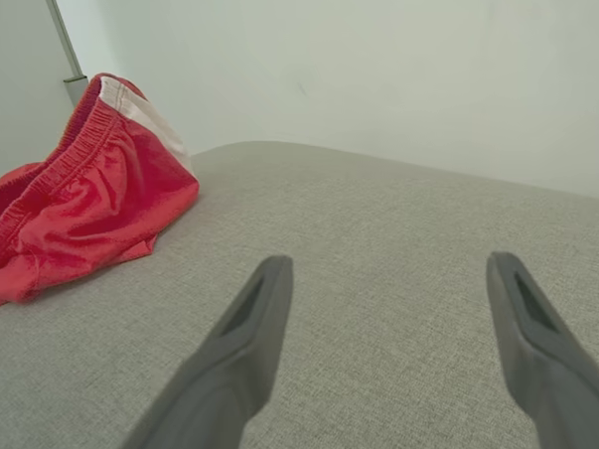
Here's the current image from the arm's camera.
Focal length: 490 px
* **point x=163, y=306 or the garment farther away:** The garment
* **distance from point x=148, y=313 to point x=305, y=244:** 11.1 centimetres
* **distance camera to point x=311, y=380:** 24.4 centimetres
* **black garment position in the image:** Not in frame
